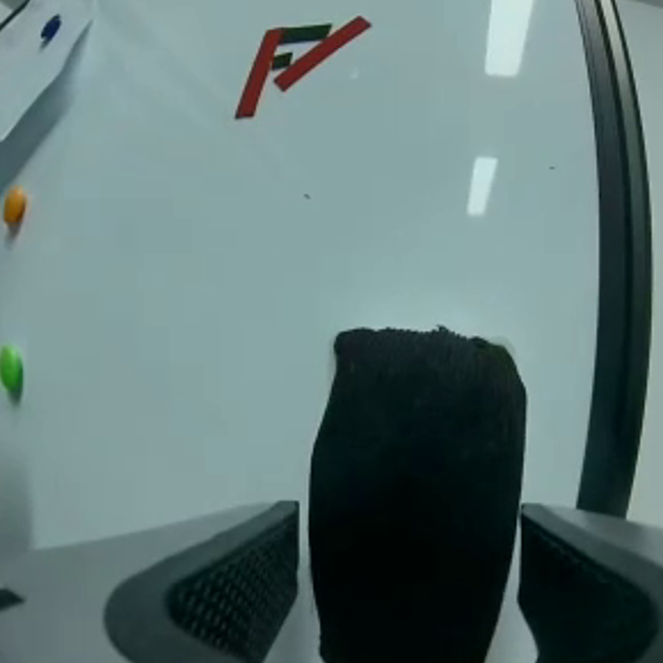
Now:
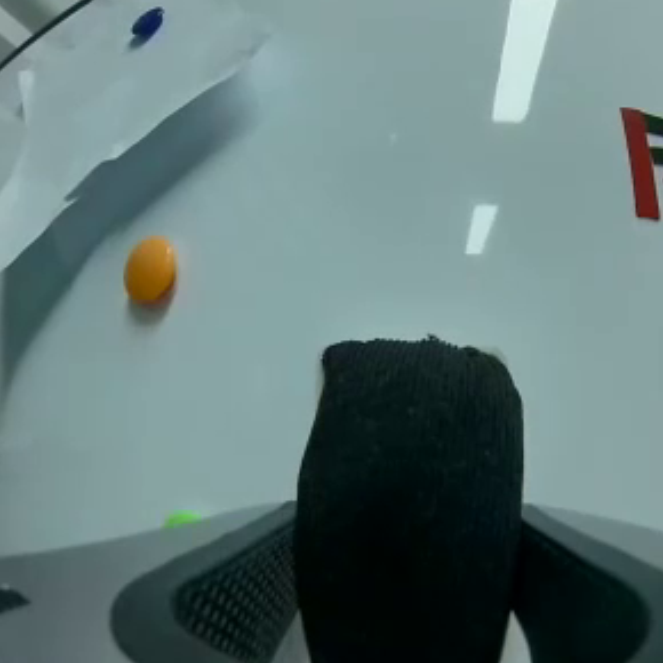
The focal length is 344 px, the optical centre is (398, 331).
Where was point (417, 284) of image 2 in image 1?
[104, 193]
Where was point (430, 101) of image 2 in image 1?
[148, 67]
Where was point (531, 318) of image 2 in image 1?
[146, 206]
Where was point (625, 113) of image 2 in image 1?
[269, 33]
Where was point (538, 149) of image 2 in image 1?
[189, 85]
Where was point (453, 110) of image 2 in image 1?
[156, 71]
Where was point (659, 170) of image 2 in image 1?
[273, 73]
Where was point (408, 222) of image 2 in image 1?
[110, 155]
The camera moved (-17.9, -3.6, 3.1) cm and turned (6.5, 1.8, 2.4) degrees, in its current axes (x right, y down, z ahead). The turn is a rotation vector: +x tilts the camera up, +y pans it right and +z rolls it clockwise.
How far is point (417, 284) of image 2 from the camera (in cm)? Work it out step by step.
Same point in image 1: (104, 193)
Lens distortion: too large to triangulate
Depth by eye: about 12.3 cm
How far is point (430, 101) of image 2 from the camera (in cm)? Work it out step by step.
Same point in image 1: (148, 67)
Lens distortion: too large to triangulate
Depth by eye: about 13.5 cm
